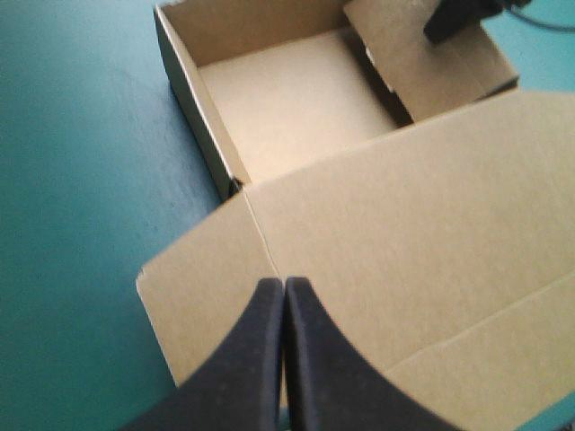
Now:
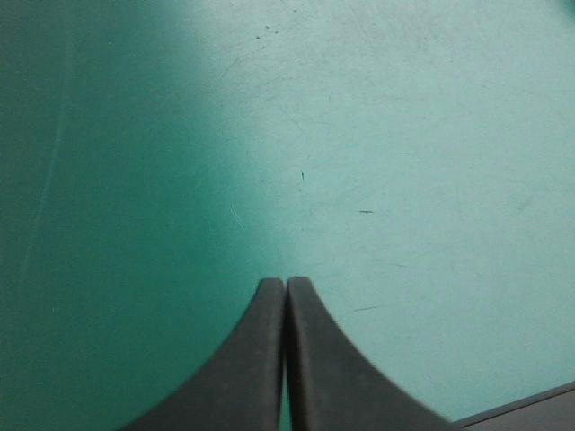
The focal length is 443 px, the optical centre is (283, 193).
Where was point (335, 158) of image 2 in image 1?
hidden
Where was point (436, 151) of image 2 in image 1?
hidden
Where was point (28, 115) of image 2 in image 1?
out of view
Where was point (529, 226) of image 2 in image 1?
hidden
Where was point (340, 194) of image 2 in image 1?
hidden
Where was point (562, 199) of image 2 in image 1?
hidden
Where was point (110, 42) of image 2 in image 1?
out of view
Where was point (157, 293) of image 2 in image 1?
out of view
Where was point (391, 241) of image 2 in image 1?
out of view
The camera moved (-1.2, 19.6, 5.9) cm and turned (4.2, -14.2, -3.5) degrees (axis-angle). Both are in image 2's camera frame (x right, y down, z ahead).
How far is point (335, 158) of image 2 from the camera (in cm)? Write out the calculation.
Match in image 1: hidden, so can't triangulate
Depth ≈ 30.8 cm
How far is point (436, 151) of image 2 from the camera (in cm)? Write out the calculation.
Match in image 1: hidden, so can't triangulate
Depth ≈ 30.2 cm
